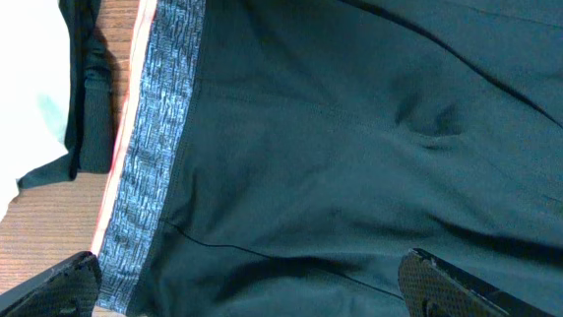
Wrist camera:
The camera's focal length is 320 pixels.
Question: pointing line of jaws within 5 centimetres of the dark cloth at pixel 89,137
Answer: no

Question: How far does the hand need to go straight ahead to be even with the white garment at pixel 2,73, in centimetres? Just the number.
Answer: 11.1

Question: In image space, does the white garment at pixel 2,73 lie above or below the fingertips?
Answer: above

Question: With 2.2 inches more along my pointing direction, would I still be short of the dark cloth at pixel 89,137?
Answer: yes

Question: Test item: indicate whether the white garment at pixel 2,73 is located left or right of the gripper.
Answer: left

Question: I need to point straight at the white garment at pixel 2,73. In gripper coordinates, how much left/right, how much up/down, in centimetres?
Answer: 14.1 left, 3.4 up

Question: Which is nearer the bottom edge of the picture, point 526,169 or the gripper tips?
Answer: the gripper tips

